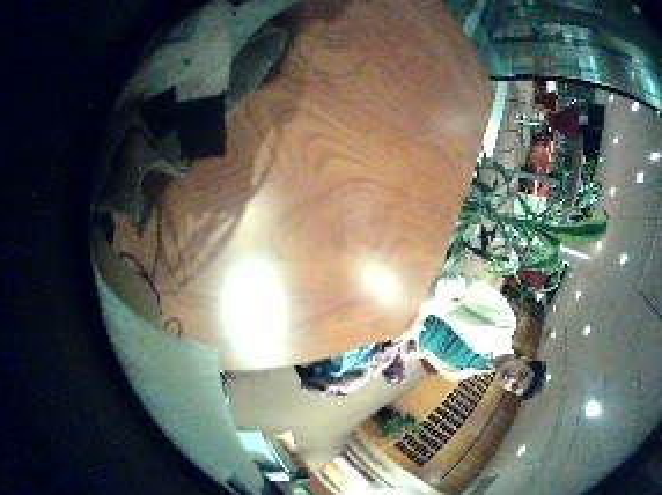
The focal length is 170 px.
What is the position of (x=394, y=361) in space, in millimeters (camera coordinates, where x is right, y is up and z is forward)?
(207, -458, 593)

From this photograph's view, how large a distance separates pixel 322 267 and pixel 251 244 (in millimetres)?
77

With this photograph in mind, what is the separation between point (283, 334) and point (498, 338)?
2.488 feet

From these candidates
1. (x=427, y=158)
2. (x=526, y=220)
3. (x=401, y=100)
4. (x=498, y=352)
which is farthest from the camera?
(x=498, y=352)

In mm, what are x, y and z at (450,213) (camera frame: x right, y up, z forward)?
(210, 59, 257)

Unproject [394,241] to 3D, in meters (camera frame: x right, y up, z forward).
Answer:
(0.085, 0.007, 0.227)

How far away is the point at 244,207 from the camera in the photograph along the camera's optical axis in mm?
146

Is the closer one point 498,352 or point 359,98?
point 359,98

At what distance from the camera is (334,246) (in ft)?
0.635

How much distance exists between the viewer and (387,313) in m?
0.287

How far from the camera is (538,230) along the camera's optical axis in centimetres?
24.3

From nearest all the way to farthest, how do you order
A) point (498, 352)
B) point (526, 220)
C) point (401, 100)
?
point (401, 100) → point (526, 220) → point (498, 352)

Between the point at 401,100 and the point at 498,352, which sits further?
the point at 498,352

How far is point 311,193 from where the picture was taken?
0.161 m

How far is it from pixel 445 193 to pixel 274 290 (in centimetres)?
27.9

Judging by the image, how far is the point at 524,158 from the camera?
5.687 feet

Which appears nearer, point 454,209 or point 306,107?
point 306,107

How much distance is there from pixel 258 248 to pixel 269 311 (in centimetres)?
7.2

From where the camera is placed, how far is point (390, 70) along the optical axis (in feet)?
0.403

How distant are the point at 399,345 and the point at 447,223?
0.487 metres

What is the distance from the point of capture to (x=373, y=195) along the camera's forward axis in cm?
18.5

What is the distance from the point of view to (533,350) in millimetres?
2413

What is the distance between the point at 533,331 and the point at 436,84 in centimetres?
722.8
